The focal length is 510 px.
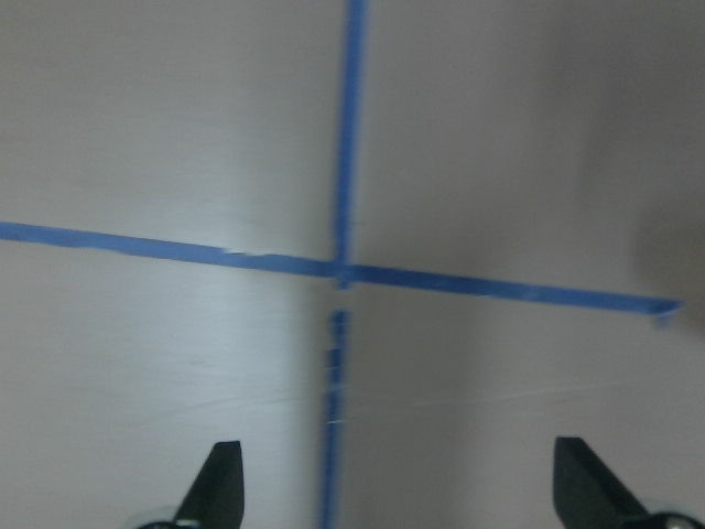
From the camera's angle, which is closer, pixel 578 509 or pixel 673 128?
pixel 578 509

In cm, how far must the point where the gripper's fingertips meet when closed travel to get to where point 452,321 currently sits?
13.4

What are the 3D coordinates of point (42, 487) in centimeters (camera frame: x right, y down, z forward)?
(-19.4, 13.7, 31.5)

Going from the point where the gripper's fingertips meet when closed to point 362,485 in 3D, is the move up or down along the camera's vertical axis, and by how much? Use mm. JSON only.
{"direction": "down", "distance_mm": 75}

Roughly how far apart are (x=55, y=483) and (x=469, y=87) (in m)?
0.336

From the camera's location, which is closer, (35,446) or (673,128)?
(673,128)

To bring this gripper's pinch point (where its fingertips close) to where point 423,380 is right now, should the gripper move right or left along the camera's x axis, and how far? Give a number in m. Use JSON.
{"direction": "right", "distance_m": 0.027}

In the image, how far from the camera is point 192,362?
0.966 ft

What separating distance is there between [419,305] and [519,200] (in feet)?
0.255

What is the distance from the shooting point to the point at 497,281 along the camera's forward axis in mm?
279

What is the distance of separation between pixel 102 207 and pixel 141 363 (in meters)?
0.091

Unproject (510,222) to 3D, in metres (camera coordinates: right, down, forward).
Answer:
(0.083, -0.024, 0.272)

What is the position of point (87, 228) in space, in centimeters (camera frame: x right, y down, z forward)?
(-14.7, -2.1, 27.9)

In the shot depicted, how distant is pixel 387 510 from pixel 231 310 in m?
0.155

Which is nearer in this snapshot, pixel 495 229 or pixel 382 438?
pixel 495 229

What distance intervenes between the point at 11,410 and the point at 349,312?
212 millimetres

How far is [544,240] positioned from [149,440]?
256 mm

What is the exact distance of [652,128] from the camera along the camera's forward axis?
26.0 cm

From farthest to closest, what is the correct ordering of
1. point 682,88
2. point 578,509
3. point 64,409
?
point 64,409, point 682,88, point 578,509

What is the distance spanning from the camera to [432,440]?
11.82 inches

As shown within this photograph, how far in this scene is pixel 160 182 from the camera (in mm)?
273

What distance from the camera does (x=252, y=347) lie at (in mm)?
291

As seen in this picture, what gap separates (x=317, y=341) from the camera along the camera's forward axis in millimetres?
289

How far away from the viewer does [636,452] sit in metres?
0.298

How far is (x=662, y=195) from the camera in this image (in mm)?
267

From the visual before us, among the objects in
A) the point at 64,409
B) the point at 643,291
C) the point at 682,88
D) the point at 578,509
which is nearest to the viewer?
the point at 578,509

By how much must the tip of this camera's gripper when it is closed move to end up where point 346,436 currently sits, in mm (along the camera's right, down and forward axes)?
(-18, 43, 141)
